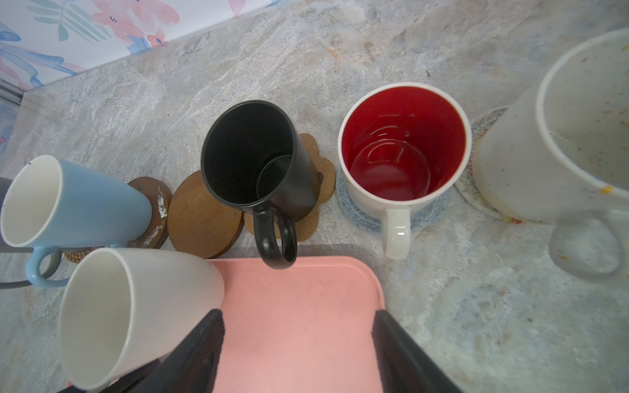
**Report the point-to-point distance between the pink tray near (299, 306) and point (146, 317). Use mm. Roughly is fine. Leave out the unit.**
133

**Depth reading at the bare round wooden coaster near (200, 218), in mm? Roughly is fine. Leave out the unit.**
275

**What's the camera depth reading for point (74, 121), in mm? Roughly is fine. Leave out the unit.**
419

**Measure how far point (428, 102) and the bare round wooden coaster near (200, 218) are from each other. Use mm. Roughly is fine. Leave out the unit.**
259

